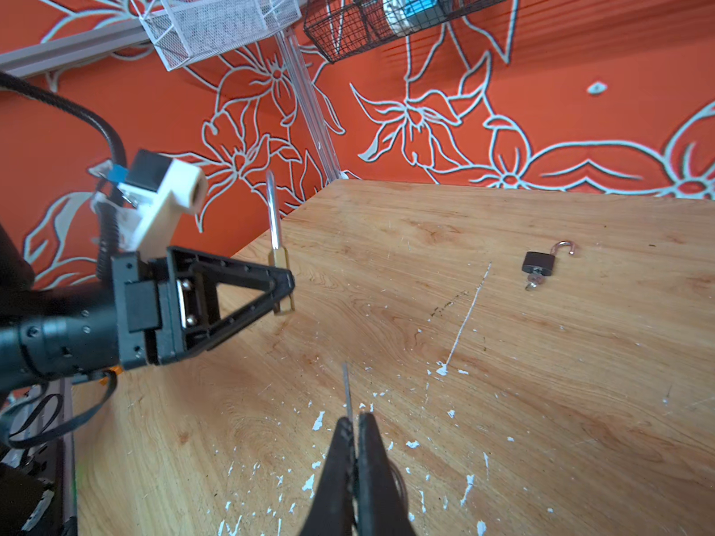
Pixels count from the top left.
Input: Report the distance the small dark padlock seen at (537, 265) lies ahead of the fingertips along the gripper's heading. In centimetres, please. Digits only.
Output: 26.2
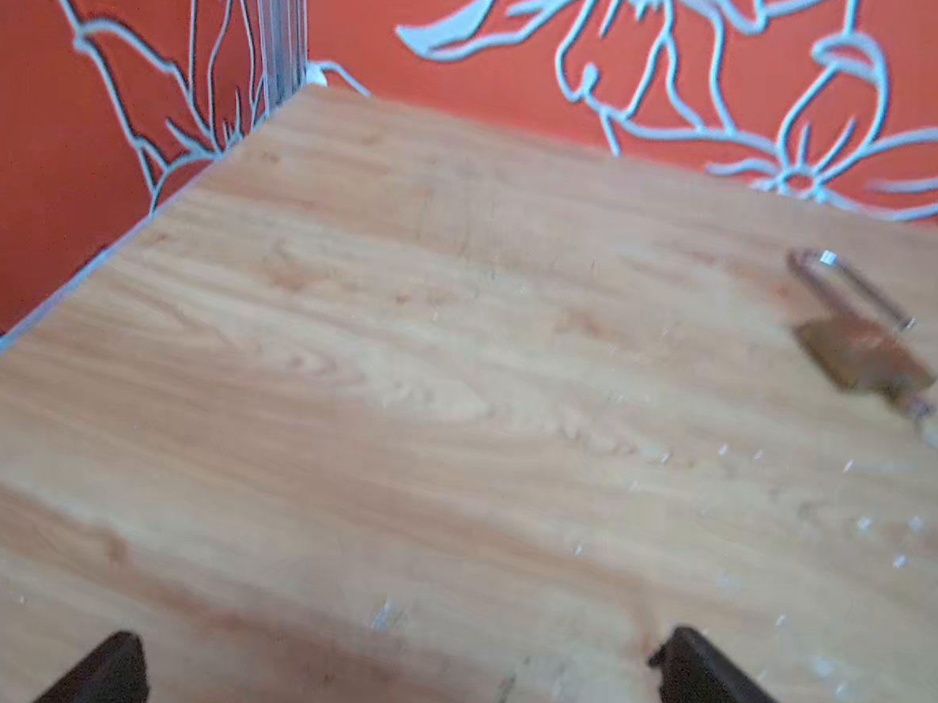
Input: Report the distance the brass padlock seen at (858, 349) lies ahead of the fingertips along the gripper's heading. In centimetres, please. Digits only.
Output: 21.7
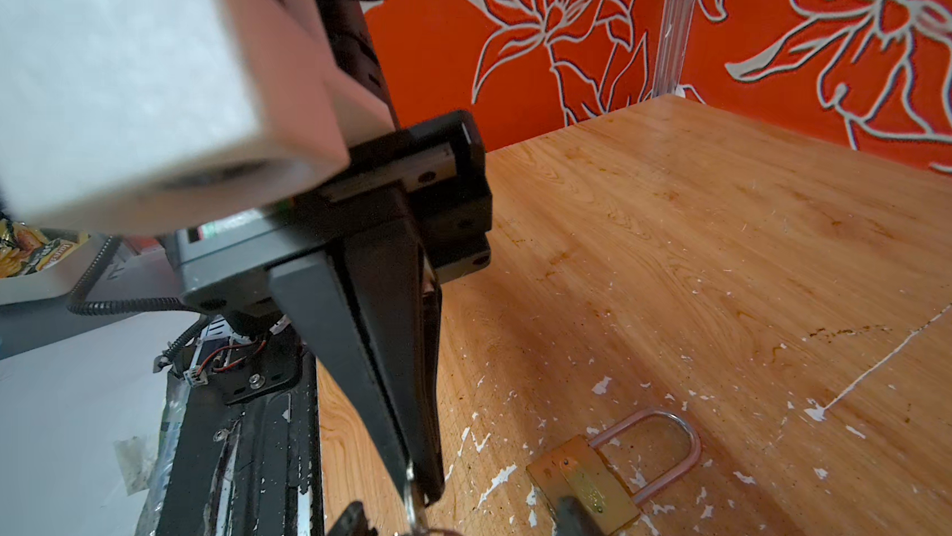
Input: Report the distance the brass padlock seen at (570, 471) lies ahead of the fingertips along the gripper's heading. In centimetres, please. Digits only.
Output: 11.0
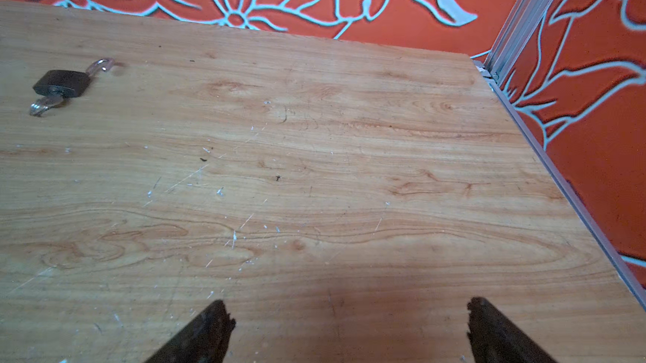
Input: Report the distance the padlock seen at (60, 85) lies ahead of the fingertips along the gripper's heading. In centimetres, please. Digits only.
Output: 19.5
